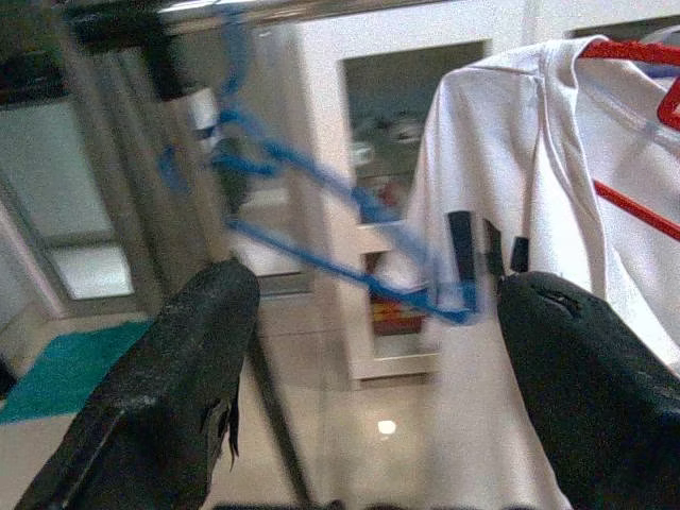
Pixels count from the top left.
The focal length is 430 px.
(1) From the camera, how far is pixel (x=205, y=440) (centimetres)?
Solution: approx. 7.2 cm
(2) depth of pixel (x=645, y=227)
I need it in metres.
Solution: approx. 0.350 m
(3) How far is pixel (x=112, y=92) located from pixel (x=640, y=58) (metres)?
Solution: approx. 0.946 m
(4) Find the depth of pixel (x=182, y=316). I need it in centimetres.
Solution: approx. 7.3 cm
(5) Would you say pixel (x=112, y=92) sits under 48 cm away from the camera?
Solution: no
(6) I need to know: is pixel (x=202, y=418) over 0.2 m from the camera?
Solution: no
